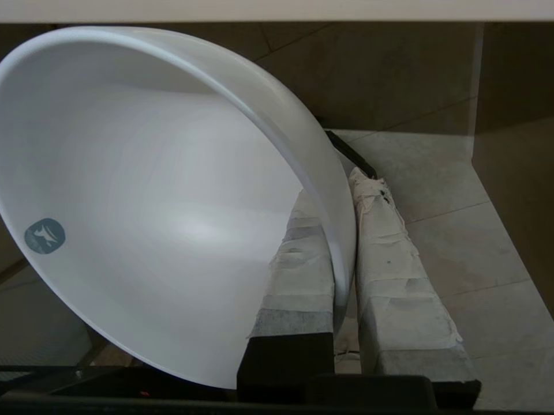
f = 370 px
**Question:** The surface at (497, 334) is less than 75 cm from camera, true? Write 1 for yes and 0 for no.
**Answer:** 0

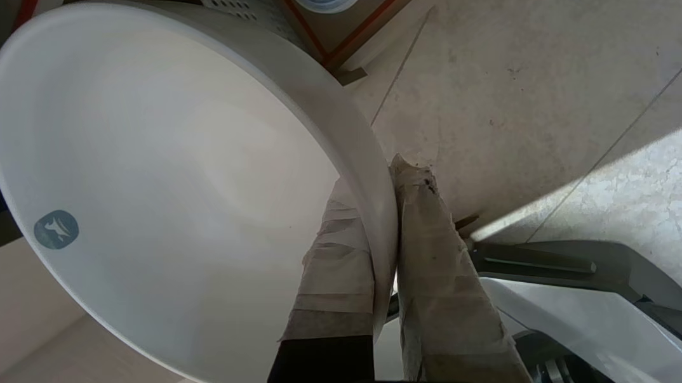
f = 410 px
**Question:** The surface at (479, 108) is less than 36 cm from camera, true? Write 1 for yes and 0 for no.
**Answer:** 0

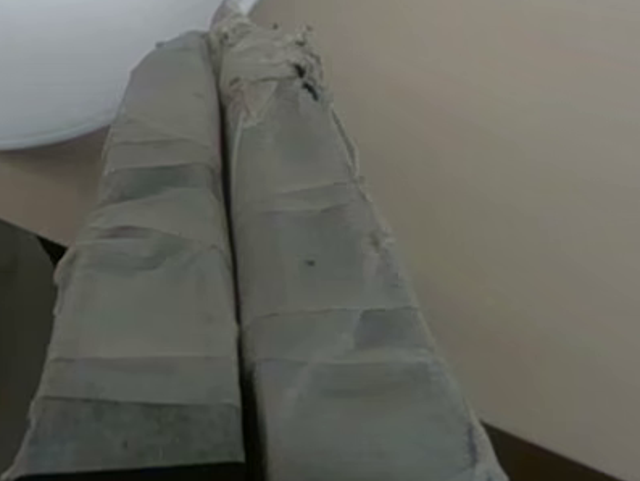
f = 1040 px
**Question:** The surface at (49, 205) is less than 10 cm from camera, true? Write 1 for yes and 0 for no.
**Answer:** 0

